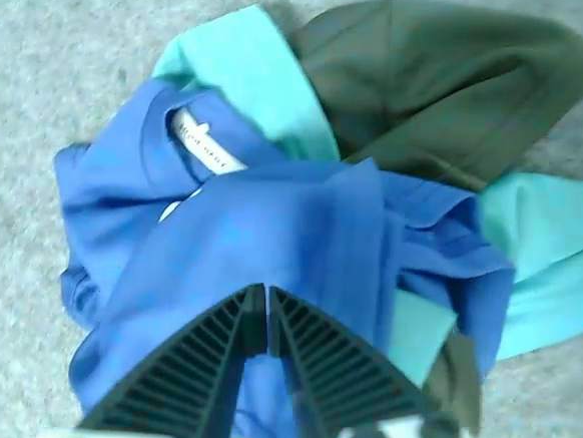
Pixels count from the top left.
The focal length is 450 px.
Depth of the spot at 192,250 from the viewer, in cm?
16.7 cm or so.
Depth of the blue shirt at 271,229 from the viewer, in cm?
15.8 cm or so.
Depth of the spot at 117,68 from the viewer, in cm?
24.6 cm or so.
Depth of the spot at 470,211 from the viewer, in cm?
19.8 cm or so.
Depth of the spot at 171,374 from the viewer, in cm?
9.4 cm or so.
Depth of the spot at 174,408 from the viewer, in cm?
8.7 cm or so.
